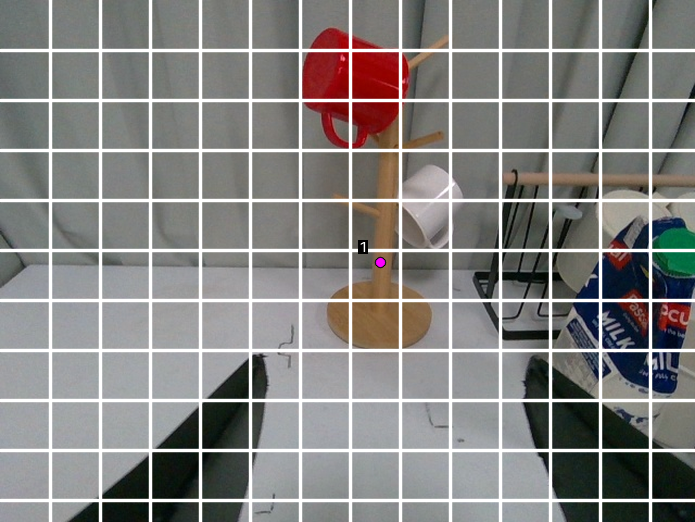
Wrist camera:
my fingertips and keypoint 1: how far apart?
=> ~382 mm
